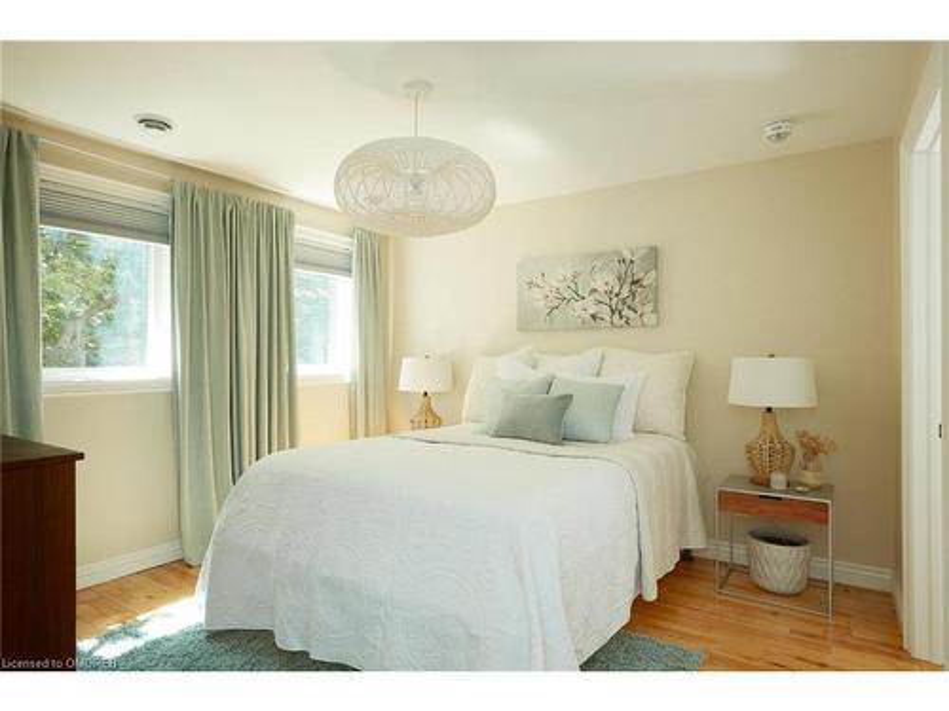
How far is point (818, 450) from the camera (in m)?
3.005
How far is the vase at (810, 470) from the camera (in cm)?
295.7
